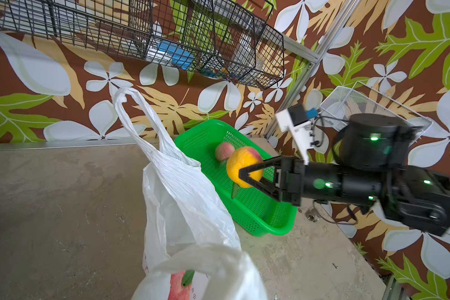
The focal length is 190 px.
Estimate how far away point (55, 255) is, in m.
0.314
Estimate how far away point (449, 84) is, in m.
0.517
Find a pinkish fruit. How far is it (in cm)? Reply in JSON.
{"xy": [225, 149], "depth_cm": 61.6}
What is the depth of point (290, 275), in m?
0.487
